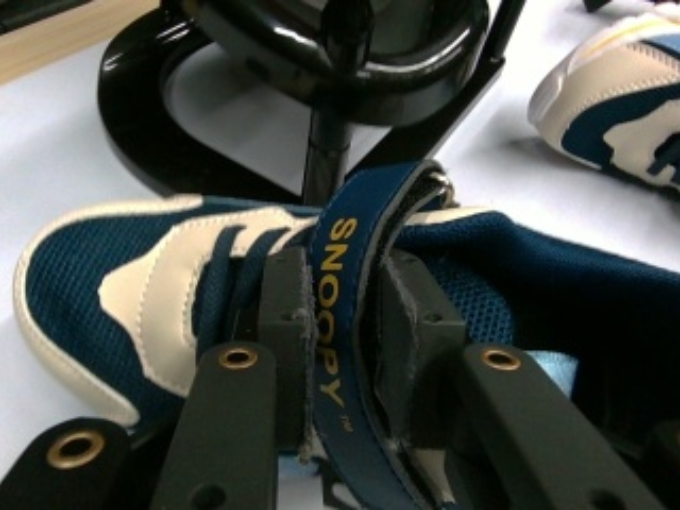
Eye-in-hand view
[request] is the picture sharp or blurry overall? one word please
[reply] blurry
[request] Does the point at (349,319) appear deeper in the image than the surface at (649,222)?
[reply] nope
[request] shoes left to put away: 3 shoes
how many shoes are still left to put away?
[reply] there are 3 shoes left to put away.
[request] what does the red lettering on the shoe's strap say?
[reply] the lettering is gold, and says snoopy
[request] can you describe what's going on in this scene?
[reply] a dark gripper is closed around the strap of a blue and cream shoe lying on a white surface. a glossy black object with a rounded base stands behind it, and part of another similar shoe shows at the upper right.
